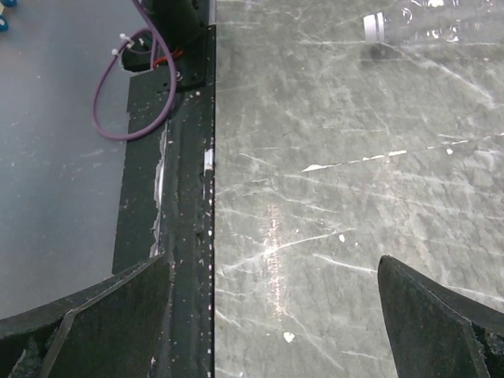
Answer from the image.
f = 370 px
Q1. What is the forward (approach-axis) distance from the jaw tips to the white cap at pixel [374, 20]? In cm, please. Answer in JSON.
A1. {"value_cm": 34.8}

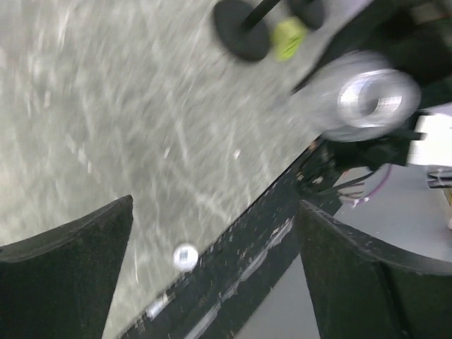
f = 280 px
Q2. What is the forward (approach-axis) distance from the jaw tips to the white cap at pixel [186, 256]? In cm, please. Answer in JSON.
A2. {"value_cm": 5.9}

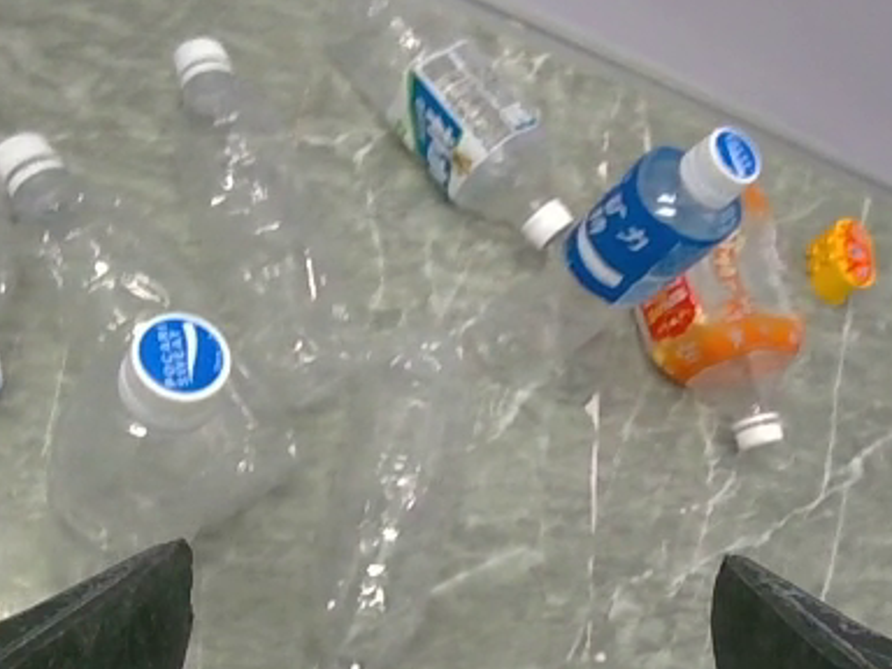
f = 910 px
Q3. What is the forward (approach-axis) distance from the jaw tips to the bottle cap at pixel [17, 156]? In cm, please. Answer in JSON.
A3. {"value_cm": 31.0}

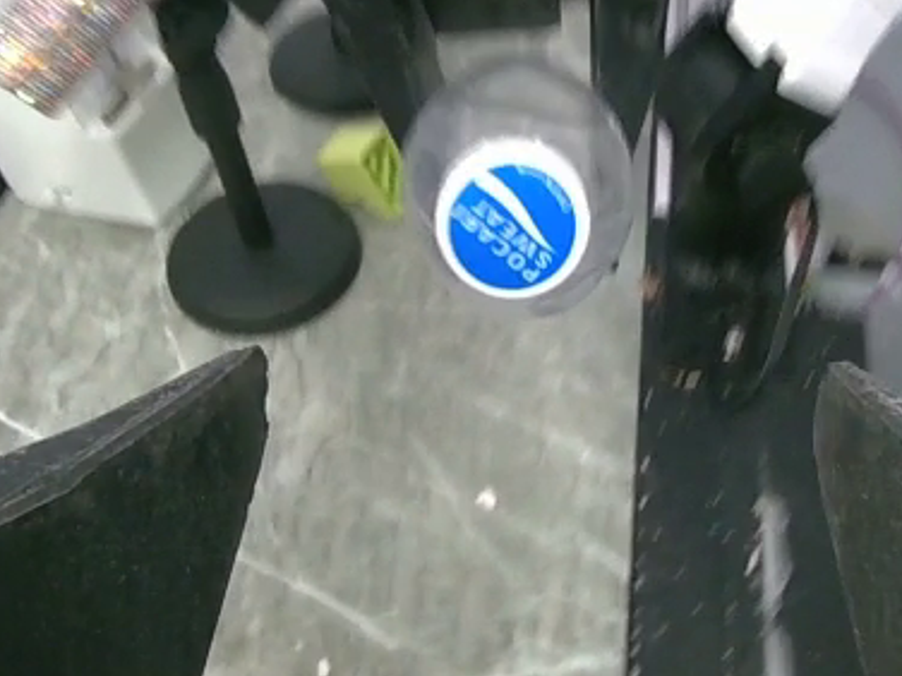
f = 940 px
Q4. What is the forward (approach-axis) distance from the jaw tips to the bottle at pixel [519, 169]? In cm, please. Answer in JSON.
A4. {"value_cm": 4.5}

